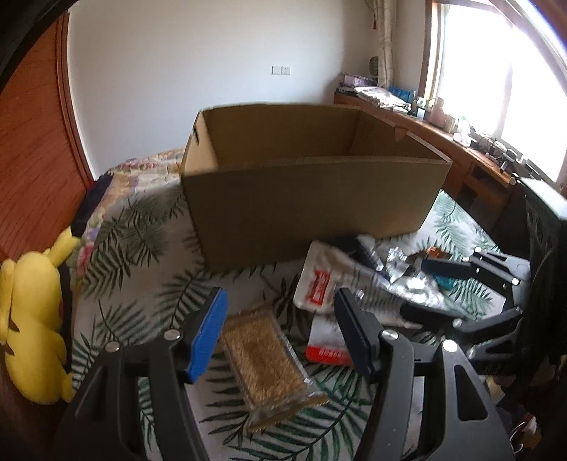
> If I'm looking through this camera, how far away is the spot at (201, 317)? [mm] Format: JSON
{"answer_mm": 86}
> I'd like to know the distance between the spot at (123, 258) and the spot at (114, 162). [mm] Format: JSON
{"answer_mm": 2012}
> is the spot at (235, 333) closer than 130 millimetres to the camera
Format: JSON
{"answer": false}
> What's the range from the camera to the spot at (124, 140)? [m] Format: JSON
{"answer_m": 1.435}
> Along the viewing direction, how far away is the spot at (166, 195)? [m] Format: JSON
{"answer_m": 0.325}
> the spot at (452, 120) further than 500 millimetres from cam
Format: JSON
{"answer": true}
